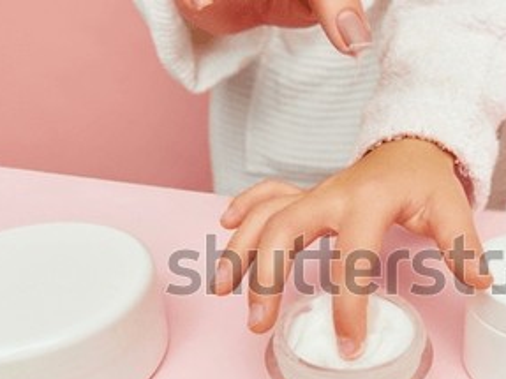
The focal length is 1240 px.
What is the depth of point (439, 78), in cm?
60.8
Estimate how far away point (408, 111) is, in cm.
59.1
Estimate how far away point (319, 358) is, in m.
0.492
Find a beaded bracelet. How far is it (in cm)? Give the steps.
Location: (445, 148)
Edges: (383, 138), (471, 178)
Span in pixels = sqrt((471 - 383)**2 + (178 - 138)**2) = 97 px
True span ~ 4.6 cm
Depth = focal length * true span / span in pixels = 1240 * 4.6 / 97 = 58.8 cm
